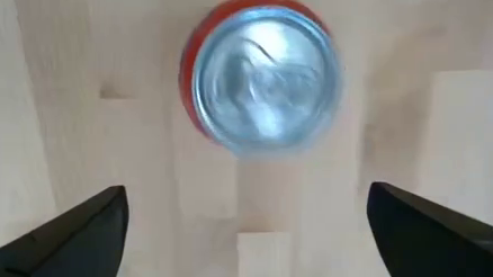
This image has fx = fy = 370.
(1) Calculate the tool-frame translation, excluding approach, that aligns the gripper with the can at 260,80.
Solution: 0.7 centimetres to the right, then 3.0 centimetres up
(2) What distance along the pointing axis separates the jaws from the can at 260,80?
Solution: 4.1 centimetres
